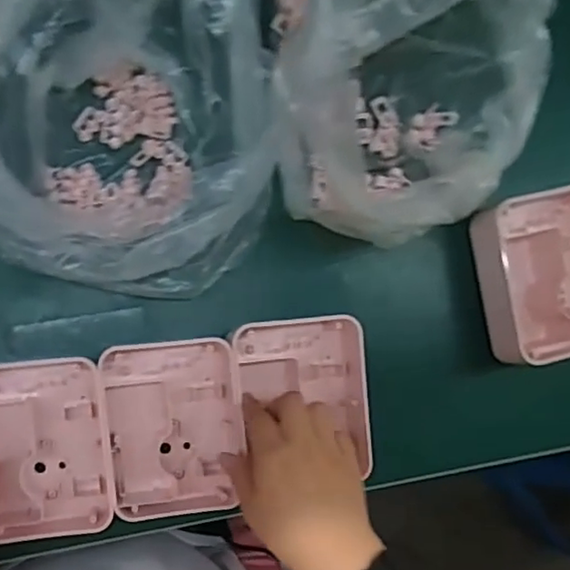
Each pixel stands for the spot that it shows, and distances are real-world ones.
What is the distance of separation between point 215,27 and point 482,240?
0.843ft

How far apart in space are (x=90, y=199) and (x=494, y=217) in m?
0.304

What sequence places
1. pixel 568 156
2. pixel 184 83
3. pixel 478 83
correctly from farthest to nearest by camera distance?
pixel 568 156 > pixel 478 83 > pixel 184 83

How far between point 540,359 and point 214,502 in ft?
0.898

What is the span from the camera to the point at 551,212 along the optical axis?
0.548 m

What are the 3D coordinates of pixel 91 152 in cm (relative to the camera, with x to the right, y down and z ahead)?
(-14.8, -9.8, 46.4)

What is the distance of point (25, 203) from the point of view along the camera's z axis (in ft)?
1.356

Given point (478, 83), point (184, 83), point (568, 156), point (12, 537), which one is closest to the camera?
point (12, 537)

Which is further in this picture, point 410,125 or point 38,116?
point 410,125

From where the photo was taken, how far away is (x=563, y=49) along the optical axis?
4.012 ft

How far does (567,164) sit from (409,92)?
822mm

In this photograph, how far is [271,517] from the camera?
14.00 inches

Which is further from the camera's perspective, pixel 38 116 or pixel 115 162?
pixel 115 162

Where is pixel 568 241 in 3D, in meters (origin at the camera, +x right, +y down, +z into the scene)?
(0.217, -0.028, 0.538)

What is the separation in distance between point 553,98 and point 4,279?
1112 millimetres

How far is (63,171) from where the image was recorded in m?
0.453

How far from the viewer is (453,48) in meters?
0.475

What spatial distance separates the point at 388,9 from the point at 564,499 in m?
1.079

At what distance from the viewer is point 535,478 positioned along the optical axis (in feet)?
3.856

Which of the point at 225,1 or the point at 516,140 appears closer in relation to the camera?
the point at 225,1

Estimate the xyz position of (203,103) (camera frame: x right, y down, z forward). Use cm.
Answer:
(-6.0, -12.2, 44.7)

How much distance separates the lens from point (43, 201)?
0.428m

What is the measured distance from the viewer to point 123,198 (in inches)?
18.04
